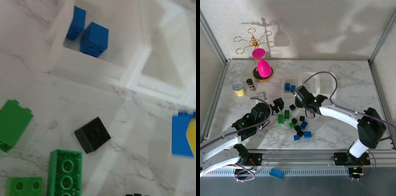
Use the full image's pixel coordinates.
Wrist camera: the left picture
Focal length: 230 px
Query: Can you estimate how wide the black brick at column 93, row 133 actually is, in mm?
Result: 36mm
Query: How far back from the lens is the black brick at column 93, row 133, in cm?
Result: 27.9cm
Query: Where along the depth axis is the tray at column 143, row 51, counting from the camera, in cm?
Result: 31.5cm
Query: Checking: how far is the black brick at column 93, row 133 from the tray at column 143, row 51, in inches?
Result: 5.1in
